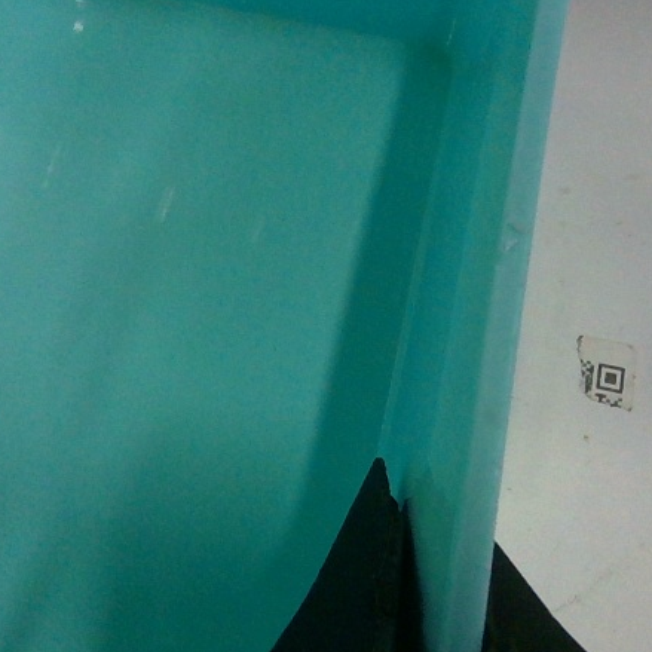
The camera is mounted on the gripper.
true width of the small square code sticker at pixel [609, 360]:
1.6 cm
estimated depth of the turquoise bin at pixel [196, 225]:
17.8 cm
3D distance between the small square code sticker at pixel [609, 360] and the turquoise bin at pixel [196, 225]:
12.9 cm
